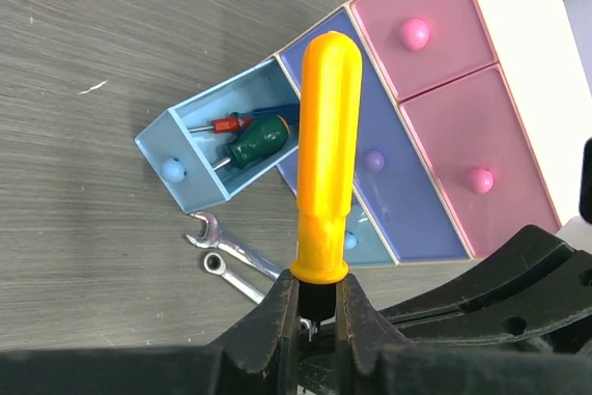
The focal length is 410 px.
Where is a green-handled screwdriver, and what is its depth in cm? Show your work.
Position in the image: (264, 135)
Edges: (234, 165), (283, 118)
Span in pixels = sqrt((283 - 234)**2 + (165 - 118)**2) = 68 px
Real span ~ 6.1 cm
Depth = focal length * real span / span in pixels = 410 * 6.1 / 68 = 36.8 cm
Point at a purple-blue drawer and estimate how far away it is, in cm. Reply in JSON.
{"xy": [394, 186], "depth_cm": 35.2}
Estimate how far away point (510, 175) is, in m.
0.287
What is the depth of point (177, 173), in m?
0.304
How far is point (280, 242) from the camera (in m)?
0.418
